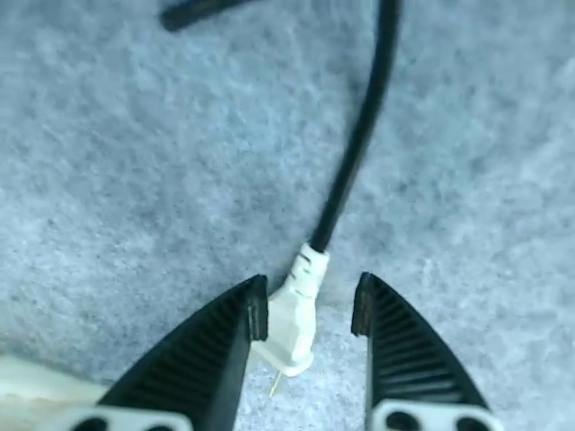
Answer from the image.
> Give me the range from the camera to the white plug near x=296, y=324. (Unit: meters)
0.136 m.
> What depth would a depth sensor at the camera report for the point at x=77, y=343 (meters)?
0.152 m.
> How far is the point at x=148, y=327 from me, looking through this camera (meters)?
0.146 m.
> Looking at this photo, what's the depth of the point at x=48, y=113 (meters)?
0.112 m.
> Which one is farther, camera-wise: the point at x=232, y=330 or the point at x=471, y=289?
The point at x=471, y=289.
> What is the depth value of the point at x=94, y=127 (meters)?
0.113 m.
